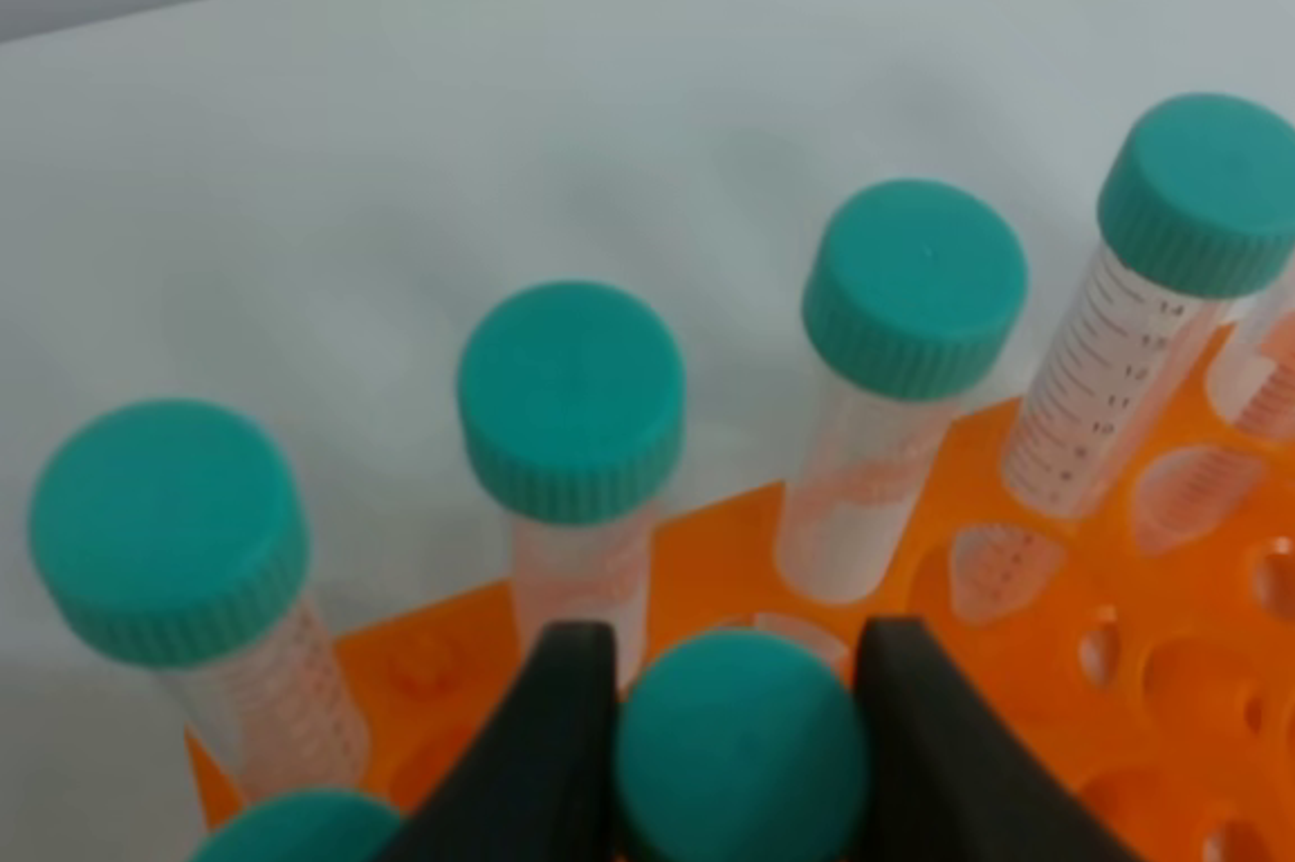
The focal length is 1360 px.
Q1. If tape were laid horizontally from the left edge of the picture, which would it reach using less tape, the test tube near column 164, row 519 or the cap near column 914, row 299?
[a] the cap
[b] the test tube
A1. b

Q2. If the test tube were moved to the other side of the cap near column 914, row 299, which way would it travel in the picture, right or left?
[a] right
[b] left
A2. a

